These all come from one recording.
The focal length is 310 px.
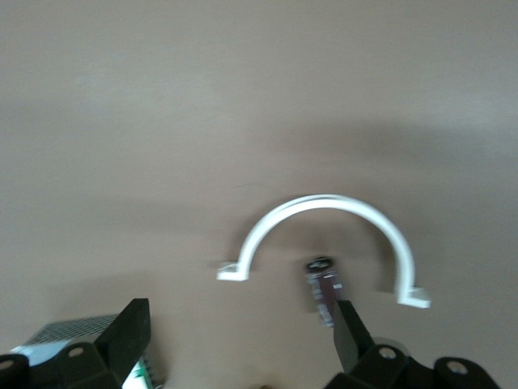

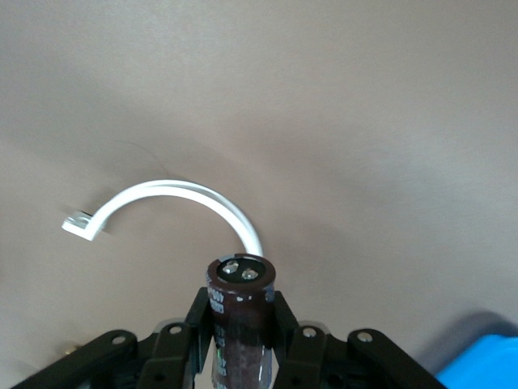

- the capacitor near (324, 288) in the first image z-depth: 294 millimeters
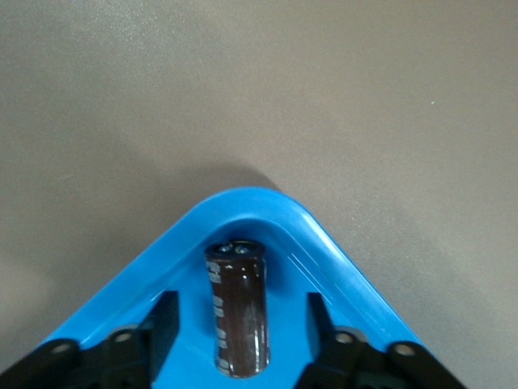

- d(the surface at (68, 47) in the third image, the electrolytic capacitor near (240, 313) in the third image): 146 millimeters
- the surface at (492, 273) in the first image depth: 303 millimeters
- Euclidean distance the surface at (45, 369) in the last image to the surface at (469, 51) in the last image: 221 millimeters
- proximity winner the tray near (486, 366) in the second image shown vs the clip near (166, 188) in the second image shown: the clip
